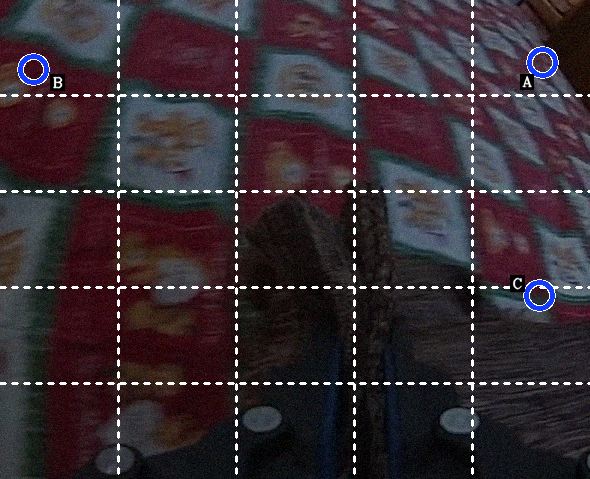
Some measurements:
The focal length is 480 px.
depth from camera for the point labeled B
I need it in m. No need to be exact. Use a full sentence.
The distance from the camera to the point labeled B comes out to 0.23 m.
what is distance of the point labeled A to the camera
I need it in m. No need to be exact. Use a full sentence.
The distance between the lens and the point labeled A is 0.78 m.
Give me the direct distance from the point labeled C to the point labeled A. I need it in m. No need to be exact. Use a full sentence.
The vector from the point labeled C to the point labeled A has a length of 0.64 m.
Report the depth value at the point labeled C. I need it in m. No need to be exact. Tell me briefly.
The depth of the point labeled C is 0.35 m.
